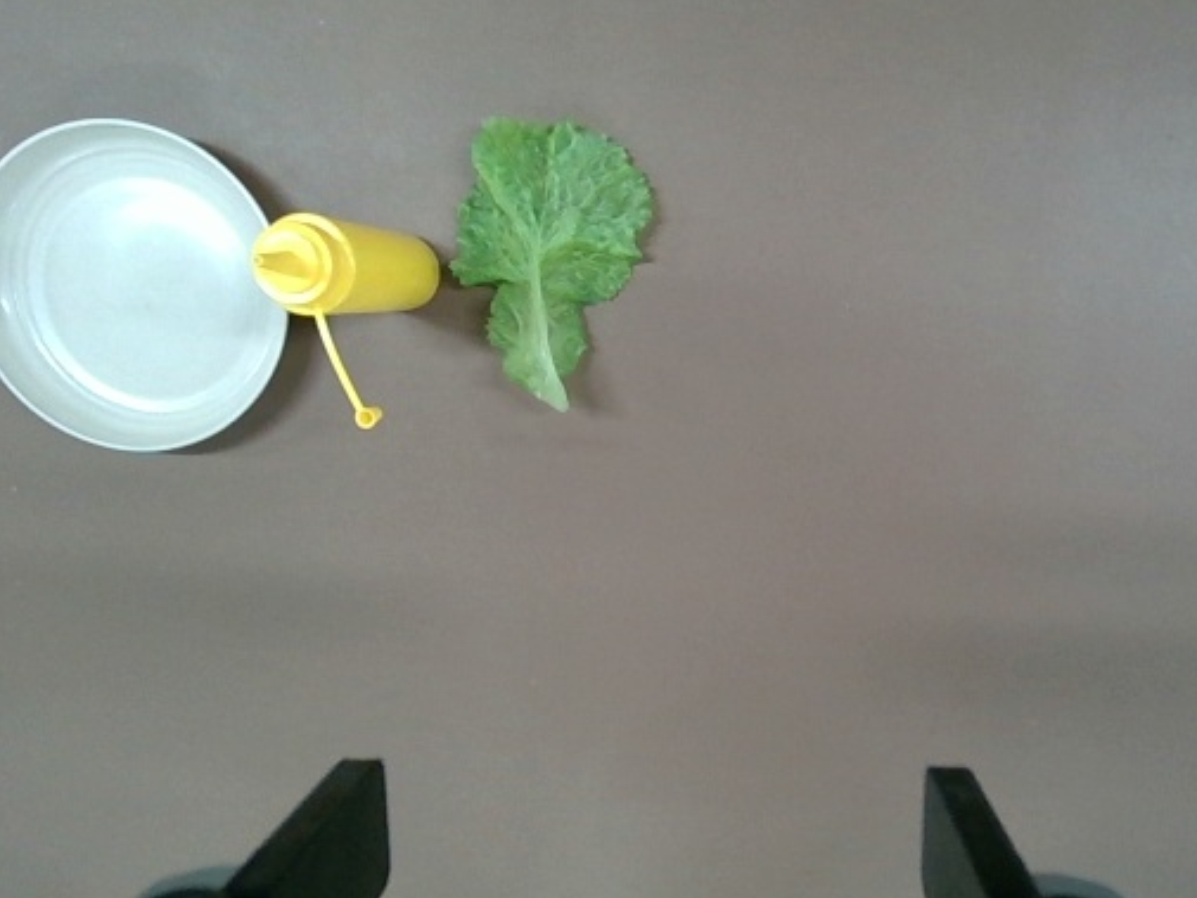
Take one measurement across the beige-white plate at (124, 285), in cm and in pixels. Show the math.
Real size ≈ 19.8 cm
Edges: (123, 122), (123, 449)
Size in the image = 449 − 122 = 327 px
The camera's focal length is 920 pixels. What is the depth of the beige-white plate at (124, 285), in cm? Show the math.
Distance from the camera = focal length × real size ÷ size in the image = 920 × 19.8 ÷ 327 = 55.7 cm
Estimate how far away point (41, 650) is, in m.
0.62
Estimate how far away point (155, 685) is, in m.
0.62
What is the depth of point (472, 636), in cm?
61.3
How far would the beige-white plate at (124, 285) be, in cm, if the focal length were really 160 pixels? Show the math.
Distance from the camera = focal length × real size ÷ size in the image = 160 × 19.8 ÷ 327 = 9.7 cm
